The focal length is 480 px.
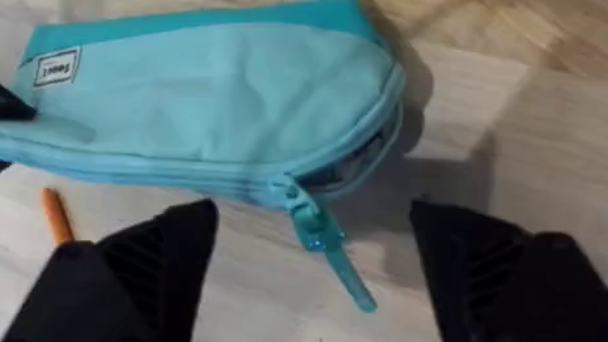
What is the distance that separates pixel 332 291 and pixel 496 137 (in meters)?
0.130

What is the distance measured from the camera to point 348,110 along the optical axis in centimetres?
18.6

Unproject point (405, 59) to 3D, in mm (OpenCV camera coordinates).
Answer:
(51, -56, 239)

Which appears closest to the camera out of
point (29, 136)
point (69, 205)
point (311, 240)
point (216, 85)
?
point (311, 240)

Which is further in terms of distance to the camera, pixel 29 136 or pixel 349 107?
pixel 29 136

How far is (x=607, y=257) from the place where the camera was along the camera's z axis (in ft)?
0.740

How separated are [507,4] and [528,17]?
0.011 metres

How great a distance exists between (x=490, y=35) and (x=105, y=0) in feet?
0.747

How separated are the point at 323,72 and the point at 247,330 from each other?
0.651ft

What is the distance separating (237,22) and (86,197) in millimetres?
198

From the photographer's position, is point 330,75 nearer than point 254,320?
Yes

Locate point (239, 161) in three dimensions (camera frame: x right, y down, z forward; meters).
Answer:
(-0.025, -0.004, 0.185)

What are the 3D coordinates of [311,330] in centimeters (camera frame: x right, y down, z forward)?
(0.5, 10.1, 30.1)

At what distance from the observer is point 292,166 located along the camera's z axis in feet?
0.593

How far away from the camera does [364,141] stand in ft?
0.617

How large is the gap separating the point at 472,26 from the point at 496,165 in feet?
0.222

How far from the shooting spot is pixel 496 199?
23.9 cm

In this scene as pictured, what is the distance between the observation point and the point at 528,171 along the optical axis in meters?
0.230

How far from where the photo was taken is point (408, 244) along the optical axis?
26.2 cm

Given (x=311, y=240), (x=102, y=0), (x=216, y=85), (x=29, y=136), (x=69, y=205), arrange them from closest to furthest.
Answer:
1. (x=311, y=240)
2. (x=216, y=85)
3. (x=29, y=136)
4. (x=102, y=0)
5. (x=69, y=205)

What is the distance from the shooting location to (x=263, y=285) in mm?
306

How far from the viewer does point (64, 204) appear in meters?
0.357

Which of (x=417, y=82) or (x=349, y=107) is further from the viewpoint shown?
(x=417, y=82)
